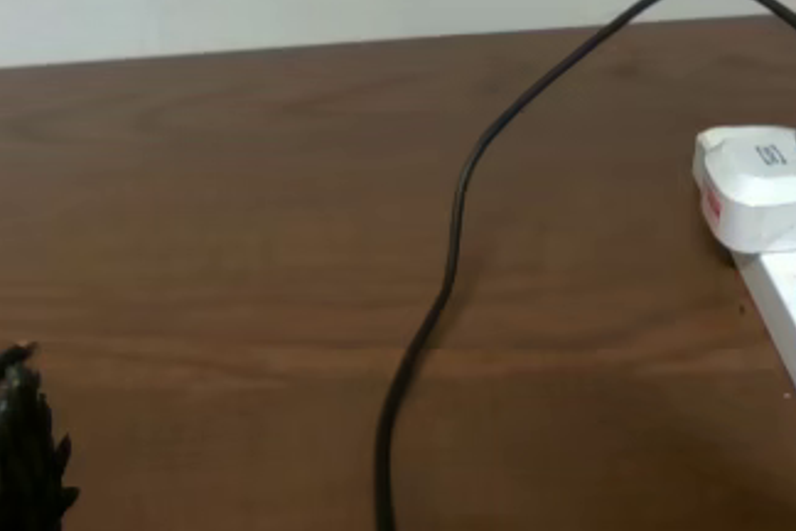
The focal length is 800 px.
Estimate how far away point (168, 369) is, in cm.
34.2
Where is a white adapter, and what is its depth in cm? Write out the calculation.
Pixel: (792, 197)
Edge pixels: (789, 129), (789, 249)
Span in pixels = 249 - 129 = 120 px
Actual span ≈ 5.3 cm
Distance from the camera = focal length * actual span / span in pixels = 800 * 5.3 / 120 = 35.3 cm
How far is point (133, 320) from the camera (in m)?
0.37
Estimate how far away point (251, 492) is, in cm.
28.6
